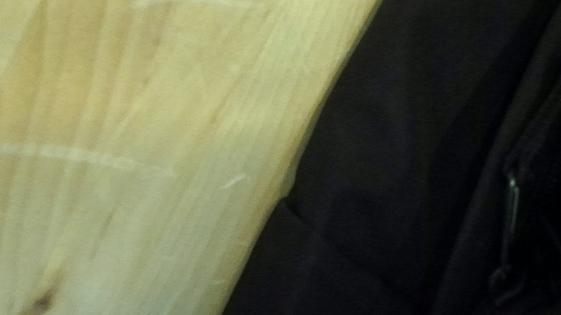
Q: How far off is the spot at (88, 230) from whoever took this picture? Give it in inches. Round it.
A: 7 inches
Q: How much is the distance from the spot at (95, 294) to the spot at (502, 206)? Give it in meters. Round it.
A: 0.12 meters
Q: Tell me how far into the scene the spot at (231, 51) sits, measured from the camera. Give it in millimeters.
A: 167 millimeters
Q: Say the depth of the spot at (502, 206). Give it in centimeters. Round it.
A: 17 centimeters
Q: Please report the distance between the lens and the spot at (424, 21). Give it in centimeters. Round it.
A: 18 centimeters
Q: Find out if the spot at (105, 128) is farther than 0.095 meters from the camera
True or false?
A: True
